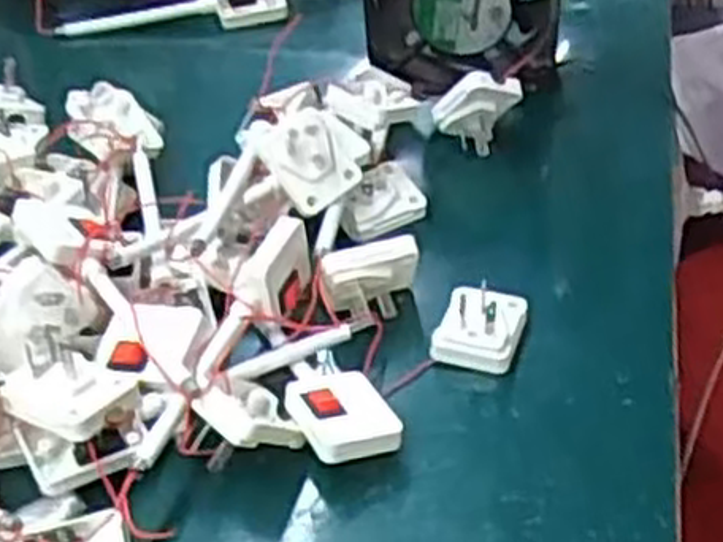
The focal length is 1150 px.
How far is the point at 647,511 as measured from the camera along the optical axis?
1.483 ft

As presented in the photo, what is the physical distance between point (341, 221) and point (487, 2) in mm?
175

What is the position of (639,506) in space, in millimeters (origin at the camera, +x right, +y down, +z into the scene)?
(114, 97, 454)

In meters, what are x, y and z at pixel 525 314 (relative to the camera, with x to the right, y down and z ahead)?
(0.081, 0.022, 0.549)

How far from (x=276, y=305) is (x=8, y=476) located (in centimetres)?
13.6

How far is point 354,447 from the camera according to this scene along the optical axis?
0.472 meters

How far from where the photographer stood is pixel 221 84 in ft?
2.749

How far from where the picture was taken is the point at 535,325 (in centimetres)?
54.9

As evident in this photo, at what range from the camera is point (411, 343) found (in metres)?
0.560

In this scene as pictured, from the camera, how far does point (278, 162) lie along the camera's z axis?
58.5 cm

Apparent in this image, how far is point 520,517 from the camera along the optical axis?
0.456 metres

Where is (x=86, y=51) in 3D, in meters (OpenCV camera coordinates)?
(-0.188, -0.151, 0.834)

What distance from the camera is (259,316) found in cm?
52.1

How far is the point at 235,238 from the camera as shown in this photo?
1.942 ft
